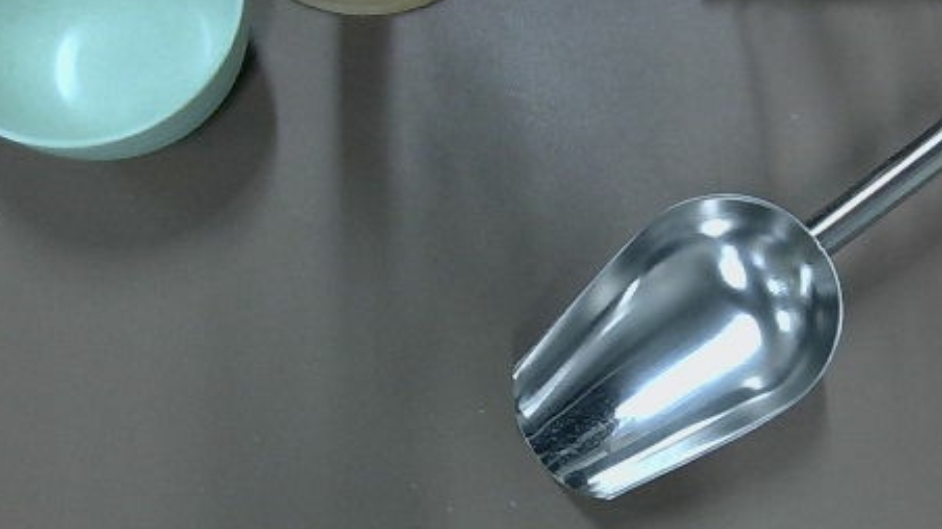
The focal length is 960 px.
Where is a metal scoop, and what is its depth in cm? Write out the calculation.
Position in the image: (705, 330)
Opposite edges: (684, 203), (833, 351)
Span in pixels = √((833 - 684)² + (351 - 203)²) = 210 px
Actual span ≈ 8.8 cm
Depth = focal length · actual span / span in pixels = 960 · 8.8 / 210 = 40.2 cm
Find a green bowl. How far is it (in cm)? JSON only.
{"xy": [84, 34], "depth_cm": 44.8}
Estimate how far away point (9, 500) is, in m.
0.41
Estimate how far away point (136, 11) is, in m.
0.45
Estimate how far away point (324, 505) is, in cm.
41.8
